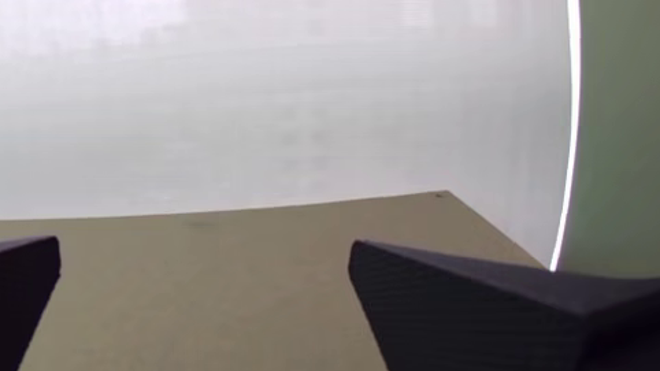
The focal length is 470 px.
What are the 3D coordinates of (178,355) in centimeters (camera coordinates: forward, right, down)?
(29.9, -9.8, 12.0)

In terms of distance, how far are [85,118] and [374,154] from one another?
1.226 ft

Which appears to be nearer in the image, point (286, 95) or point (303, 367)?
point (303, 367)

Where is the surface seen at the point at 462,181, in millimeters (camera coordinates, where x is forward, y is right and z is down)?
(662, 192, -2)

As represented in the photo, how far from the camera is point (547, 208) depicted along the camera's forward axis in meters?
0.723

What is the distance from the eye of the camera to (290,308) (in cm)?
36.1

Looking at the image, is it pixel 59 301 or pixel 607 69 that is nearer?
pixel 59 301

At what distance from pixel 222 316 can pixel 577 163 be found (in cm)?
63.1

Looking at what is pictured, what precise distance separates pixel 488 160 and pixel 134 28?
0.515m

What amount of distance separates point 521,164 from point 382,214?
10.99 inches

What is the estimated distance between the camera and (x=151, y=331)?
1.054 ft

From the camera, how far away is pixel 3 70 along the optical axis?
0.480m

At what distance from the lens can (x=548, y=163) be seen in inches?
27.43

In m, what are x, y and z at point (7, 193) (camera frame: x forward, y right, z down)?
(0.523, -0.425, 0.021)

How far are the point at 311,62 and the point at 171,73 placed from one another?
172 millimetres

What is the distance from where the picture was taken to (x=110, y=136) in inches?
21.10

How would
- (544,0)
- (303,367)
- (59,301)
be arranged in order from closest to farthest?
(303,367)
(59,301)
(544,0)

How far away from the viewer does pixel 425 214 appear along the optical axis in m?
0.536

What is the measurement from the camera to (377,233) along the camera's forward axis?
0.492 m

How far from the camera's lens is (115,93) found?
1.718 ft

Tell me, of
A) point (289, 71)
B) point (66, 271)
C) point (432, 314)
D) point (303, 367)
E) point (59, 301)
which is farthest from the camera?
point (289, 71)

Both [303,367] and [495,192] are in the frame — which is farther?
[495,192]

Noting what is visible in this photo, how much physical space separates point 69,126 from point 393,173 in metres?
0.428
